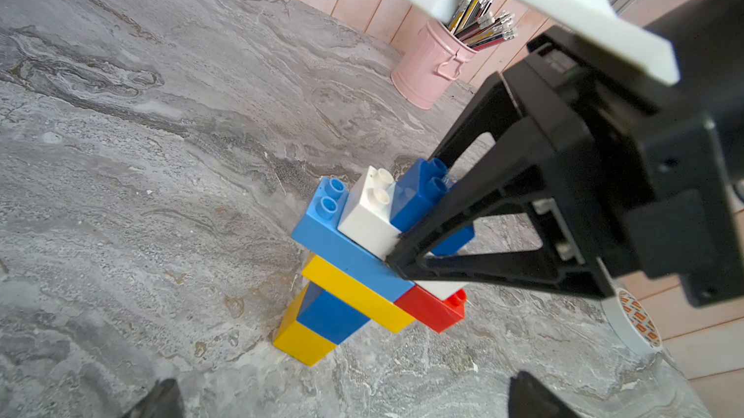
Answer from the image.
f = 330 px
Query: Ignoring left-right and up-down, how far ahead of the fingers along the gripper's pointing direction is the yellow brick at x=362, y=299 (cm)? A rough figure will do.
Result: The yellow brick at x=362, y=299 is 6 cm ahead.
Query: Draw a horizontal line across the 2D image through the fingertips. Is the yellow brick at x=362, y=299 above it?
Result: Yes.
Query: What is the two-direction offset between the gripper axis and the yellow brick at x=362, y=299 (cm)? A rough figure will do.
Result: Move the gripper 1 cm right and 3 cm down.
